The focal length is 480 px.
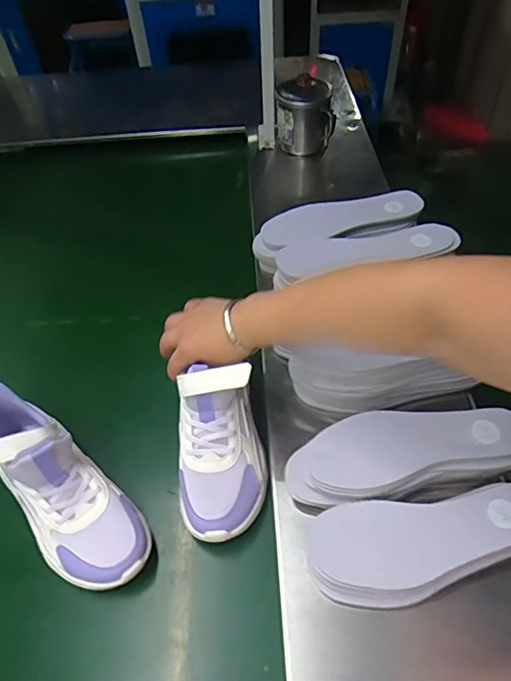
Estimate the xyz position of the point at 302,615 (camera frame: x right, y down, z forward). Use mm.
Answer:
(42, 245, 430)

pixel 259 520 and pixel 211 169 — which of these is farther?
pixel 211 169

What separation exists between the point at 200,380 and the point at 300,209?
0.347 metres

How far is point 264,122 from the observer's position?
94.4cm

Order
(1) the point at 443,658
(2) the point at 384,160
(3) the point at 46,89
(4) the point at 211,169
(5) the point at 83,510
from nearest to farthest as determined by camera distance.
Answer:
(1) the point at 443,658, (5) the point at 83,510, (4) the point at 211,169, (2) the point at 384,160, (3) the point at 46,89

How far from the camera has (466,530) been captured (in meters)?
0.439

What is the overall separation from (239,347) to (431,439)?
0.212 meters

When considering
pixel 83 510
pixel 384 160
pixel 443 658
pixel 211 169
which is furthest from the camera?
pixel 384 160

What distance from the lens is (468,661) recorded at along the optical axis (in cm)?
41.2

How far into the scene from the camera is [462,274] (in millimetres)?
296

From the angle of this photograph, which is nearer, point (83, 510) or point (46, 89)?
point (83, 510)

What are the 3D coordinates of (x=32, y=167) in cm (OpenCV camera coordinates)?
(-46.5, -36.0, 100.7)

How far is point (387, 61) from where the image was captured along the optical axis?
2271mm

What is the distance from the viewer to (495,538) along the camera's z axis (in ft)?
1.417

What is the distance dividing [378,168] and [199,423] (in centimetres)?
63.9

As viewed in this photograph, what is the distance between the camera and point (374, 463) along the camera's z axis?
466mm

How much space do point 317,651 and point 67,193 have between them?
90.2 cm

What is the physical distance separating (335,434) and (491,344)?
8.94 inches

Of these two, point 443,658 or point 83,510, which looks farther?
point 83,510

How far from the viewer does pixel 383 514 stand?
0.454 m

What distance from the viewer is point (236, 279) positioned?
3.010ft

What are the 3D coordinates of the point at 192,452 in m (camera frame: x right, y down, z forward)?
(-0.065, 0.115, 0.495)

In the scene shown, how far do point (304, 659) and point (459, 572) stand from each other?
155 millimetres
